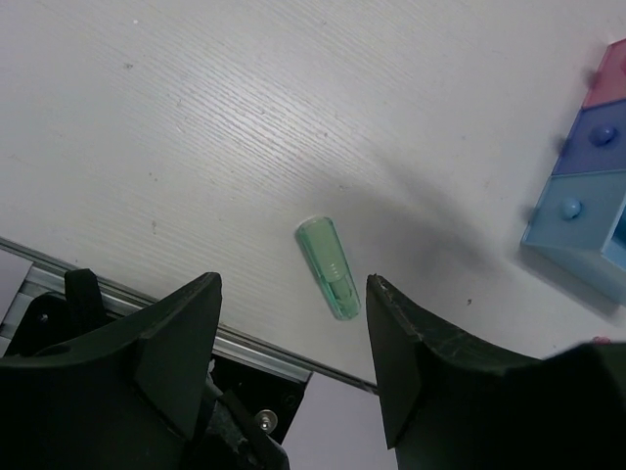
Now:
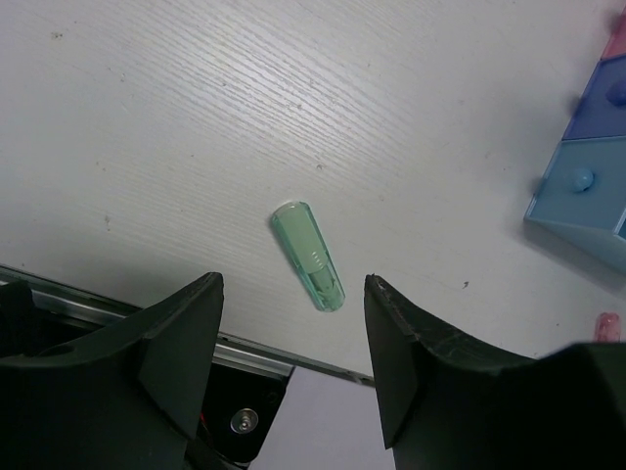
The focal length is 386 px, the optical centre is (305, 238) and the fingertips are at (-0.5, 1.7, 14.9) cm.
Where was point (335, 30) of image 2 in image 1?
[358, 73]
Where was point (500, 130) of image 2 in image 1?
[497, 164]
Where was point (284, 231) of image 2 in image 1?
[309, 243]
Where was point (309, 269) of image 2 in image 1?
[329, 279]
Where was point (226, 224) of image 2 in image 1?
[258, 234]
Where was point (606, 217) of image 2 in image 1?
[593, 240]
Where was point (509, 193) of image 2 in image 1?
[506, 219]
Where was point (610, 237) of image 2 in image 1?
[598, 258]
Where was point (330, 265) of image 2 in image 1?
[348, 276]
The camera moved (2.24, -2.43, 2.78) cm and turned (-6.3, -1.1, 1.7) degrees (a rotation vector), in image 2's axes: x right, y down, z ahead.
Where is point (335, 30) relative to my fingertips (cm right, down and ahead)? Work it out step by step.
In image 1: (358, 73)
Lens distortion: small
Without the rotation = (358, 73) rotated by (6.3, 1.1, -1.7) degrees = (363, 18)
Parallax in x = 363 - 335 = 28 px
Pixels from centre = 363 - 305 = 58 px
Depth = (focal length · move right - pixels from centre · move ahead) / parallax = (386 · 2.24 - 58 · 2.78) / 28 = (864.64 - 161.24) / 28 = 703.4 / 28 = 25.1 cm
Right of the camera ≈ 2.0 cm
Down from the camera ≈ -13.7 cm
From the fingertips = (right, down, depth) - fingertips = (2.0, -13.7, 25.1) - (-0.5, 1.7, 14.9) = (2.5, -15.4, 10.2) cm
Between the fingers? no
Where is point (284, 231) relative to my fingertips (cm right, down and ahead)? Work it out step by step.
In image 1: (309, 243)
Lens distortion: small
Without the rotation = (309, 243) rotated by (6.3, 1.1, -1.7) degrees = (316, 200)
Parallax in x = 316 - 284 = 32 px
Pixels from centre = 316 - 305 = 11 px
Depth = (focal length · move right - pixels from centre · move ahead) / parallax = (386 · 2.24 - 11 · 2.78) / 32 = (864.64 - 30.58) / 32 = 834.06 / 32 = 26.1 cm
Right of the camera = (x - centre x) · depth / focal length = (284 - 305) · 26.1 / 386 = -1.4 cm
Down from the camera = (y - centre y) · depth / focal length = (231 - 238) · 26.1 / 386 = -0.5 cm
From the fingertips = (right, down, depth) - fingertips = (-1.4, -0.5, 26.1) - (-0.5, 1.7, 14.9) = (-0.9, -2.2, 11.2) cm
Between the fingers? no
